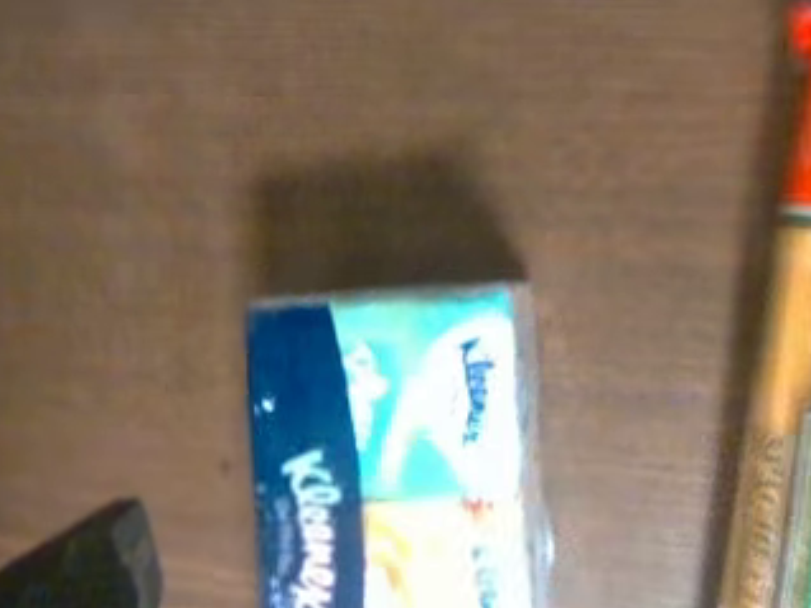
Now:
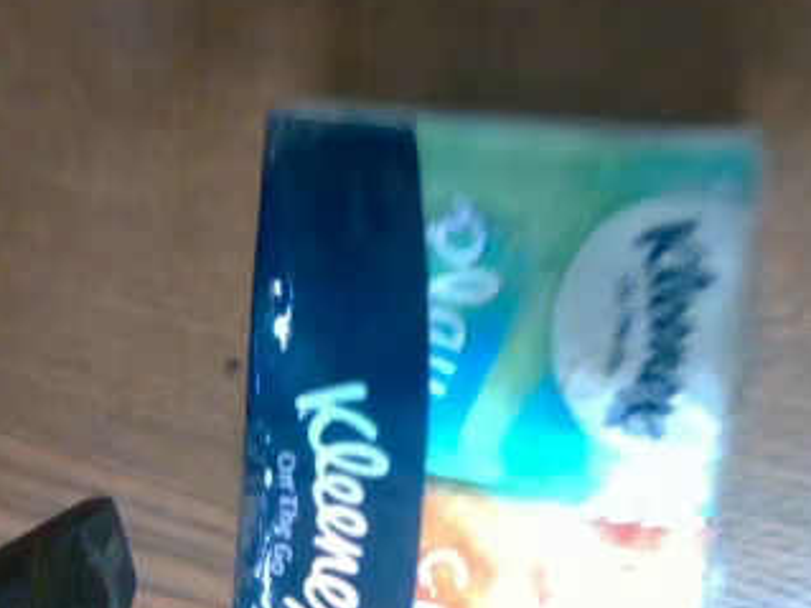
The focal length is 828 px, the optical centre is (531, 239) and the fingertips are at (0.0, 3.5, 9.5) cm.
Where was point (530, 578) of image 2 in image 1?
[427, 544]
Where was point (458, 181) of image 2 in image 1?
[357, 331]
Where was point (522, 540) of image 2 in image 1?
[420, 524]
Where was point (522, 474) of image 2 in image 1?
[414, 487]
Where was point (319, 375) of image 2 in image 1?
[291, 450]
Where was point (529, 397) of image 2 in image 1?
[412, 443]
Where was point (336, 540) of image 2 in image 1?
[316, 545]
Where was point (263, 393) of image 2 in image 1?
[261, 466]
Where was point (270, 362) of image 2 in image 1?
[263, 448]
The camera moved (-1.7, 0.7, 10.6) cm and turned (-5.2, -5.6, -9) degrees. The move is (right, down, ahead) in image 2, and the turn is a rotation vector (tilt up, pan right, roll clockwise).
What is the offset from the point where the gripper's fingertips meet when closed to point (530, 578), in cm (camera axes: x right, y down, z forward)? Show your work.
Match in image 1: (427, 544)
Lens distortion: small
Without the rotation = (427, 544) rotated by (5.2, 5.6, 9) degrees = (471, 446)
Shift in y = 446 - 578 = -132 px
Pixels from centre = 446 - 239 = 207 px
Depth = (focal length * move down - pixels from centre * move ahead) / shift = (828 * 0.7 - 207 * 10.6) / (-132) = (579.6 - 2194.2) / (-132) = -1614.6 / (-132) = 12.2 cm
Right of the camera = (x - centre x) * depth / focal length = (530 - 531) * 12.2 / 828 = 0.0 cm
Down from the camera = (y - centre y) * depth / focal length = (578 - 239) * 12.2 / 828 = 5.0 cm
Offset = (right, down, depth) - fingertips = (0.0, 5.0, 12.2) - (0.0, 3.5, 9.5) = (0.0, 1.5, 2.7) cm
Would closing now pinch that exact spot? no
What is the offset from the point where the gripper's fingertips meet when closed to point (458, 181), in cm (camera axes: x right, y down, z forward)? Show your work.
Match in image 1: (357, 331)
Lens distortion: small
Without the rotation = (357, 331) rotated by (5.2, 5.6, 9) degrees = (434, 233)
Shift in y = 233 - 181 = 52 px
Pixels from centre = 233 - 239 = -6 px
Depth = (focal length * move down - pixels from centre * move ahead) / shift = (828 * 0.7 - (-6) * 10.6) / 52 = (579.6 - (-63.6)) / 52 = 643.2 / 52 = 12.4 cm
Right of the camera = (x - centre x) * depth / focal length = (458 - 531) * 12.4 / 828 = -1.1 cm
Down from the camera = (y - centre y) * depth / focal length = (181 - 239) * 12.4 / 828 = -0.9 cm
Offset = (right, down, depth) - fingertips = (-1.1, -0.9, 12.4) - (0.0, 3.5, 9.5) = (-1.1, -4.4, 2.9) cm
Would closing now pinch that exact spot? no
